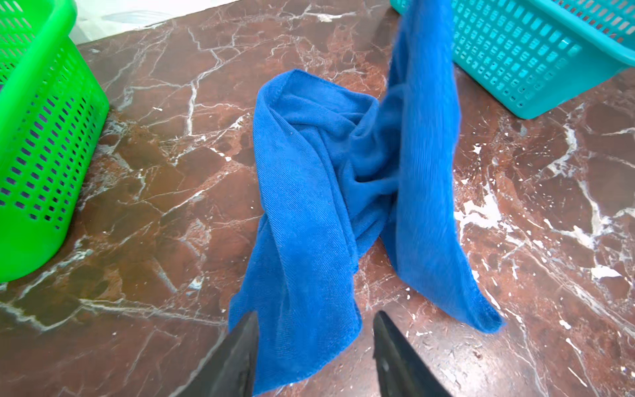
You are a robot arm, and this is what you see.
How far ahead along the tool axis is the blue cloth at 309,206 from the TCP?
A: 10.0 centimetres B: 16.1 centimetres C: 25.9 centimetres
A
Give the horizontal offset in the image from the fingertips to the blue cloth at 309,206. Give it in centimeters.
Left: 0.4 centimetres.
